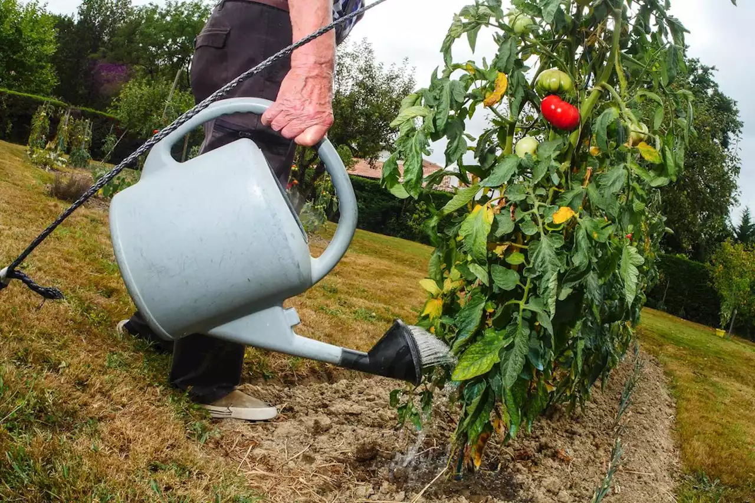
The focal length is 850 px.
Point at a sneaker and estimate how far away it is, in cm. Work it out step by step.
Position in the image: (240, 408)
Opposite edges: (200, 404), (277, 411)
Span in pixels = sqrt((277 - 200)^2 + (411 - 404)^2) = 77 px
Actual span: about 16.3 cm
Depth = focal length * actual span / span in pixels = 850 * 16.3 / 77 = 179.9 cm
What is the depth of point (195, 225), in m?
1.28
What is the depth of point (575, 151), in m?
1.51
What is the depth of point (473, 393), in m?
1.49
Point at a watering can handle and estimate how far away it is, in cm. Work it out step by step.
Position in the image: (323, 153)
Opposite edges: (196, 114), (355, 227)
Span in pixels = sqrt((355 - 196)^2 + (227 - 114)^2) = 195 px
Actual span: about 31.6 cm
Depth = focal length * actual span / span in pixels = 850 * 31.6 / 195 = 137.7 cm
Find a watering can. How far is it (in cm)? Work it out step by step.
Position in the image: (239, 251)
Opposite edges: (137, 183), (420, 374)
Span in pixels = sqrt((420 - 137)^2 + (374 - 183)^2) = 341 px
Actual span: about 52.5 cm
Depth = focal length * actual span / span in pixels = 850 * 52.5 / 341 = 130.9 cm
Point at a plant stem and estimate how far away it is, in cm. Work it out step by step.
Position in the image: (601, 80)
Opposite edges: (570, 156), (620, 12)
Span in pixels = sqrt((620 - 570)^2 + (156 - 12)^2) = 152 px
Actual span: about 26.5 cm
Depth = focal length * actual span / span in pixels = 850 * 26.5 / 152 = 148.2 cm
